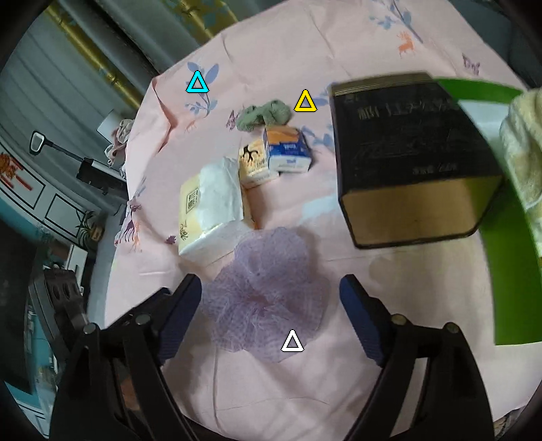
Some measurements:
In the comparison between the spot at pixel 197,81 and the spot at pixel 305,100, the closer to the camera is the spot at pixel 305,100.
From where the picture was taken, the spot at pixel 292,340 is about 0.148 m away.
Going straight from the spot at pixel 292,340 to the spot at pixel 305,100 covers 0.373 m.
